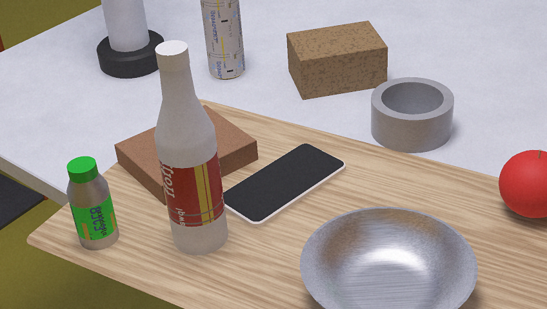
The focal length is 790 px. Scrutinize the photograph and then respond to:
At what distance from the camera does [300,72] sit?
106.0cm

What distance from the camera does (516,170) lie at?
826mm

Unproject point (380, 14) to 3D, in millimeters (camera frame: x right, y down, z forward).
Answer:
(172, -226, 1280)

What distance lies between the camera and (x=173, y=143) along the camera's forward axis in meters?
0.76

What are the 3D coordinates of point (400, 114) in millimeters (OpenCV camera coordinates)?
(152, -48, 949)

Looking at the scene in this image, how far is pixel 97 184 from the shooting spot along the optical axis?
2.690ft

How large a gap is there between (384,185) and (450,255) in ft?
0.51

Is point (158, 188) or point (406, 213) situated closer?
point (406, 213)

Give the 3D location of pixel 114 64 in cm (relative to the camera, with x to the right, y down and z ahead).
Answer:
(-23.0, -13.0, 114.7)

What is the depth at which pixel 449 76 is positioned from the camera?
1107 millimetres

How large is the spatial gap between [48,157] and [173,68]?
353mm

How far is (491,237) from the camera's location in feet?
2.73

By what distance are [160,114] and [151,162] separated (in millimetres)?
180

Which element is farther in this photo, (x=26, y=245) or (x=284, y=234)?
(x=26, y=245)

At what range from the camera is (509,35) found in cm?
119.3

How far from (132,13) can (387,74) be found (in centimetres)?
37.1

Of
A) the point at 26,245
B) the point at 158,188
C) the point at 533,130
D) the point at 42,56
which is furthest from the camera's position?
the point at 26,245

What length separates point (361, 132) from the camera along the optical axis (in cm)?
100.9

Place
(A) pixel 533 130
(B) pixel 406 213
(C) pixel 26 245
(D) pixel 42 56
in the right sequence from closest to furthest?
(B) pixel 406 213 → (A) pixel 533 130 → (D) pixel 42 56 → (C) pixel 26 245

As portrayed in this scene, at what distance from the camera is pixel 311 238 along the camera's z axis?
0.79 m

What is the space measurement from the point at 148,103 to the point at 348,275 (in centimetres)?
43.7

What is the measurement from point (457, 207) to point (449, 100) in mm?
155

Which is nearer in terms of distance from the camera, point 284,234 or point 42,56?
point 284,234
